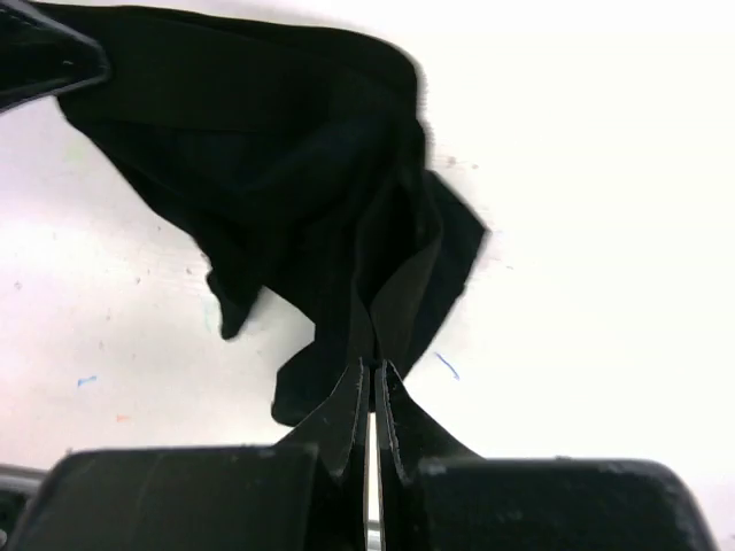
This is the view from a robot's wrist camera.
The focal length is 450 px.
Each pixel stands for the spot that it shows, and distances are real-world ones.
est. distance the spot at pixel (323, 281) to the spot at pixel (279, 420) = 12.0 centimetres.
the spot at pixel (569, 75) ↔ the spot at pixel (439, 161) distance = 8.6 centimetres.
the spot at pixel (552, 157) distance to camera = 26.7 centimetres.
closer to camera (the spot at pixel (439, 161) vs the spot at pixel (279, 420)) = The spot at pixel (439, 161).
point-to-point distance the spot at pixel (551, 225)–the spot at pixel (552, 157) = 4.1 centimetres.
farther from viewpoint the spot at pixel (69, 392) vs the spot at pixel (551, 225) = The spot at pixel (69, 392).
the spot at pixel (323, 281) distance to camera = 26.8 centimetres.
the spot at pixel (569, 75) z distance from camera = 25.4 centimetres.
